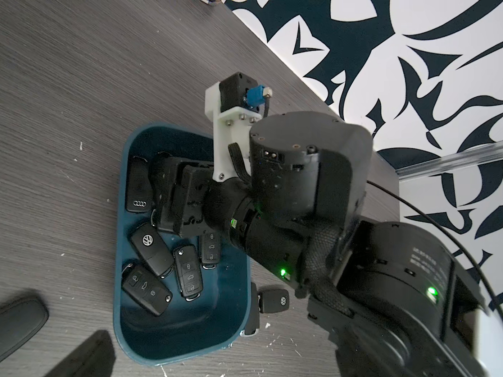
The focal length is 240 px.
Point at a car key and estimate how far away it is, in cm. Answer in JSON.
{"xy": [189, 274], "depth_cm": 32.0}
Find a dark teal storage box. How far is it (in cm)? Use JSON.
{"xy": [198, 327], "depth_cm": 31.7}
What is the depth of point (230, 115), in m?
0.215
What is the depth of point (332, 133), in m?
0.131
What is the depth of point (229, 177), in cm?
22.6
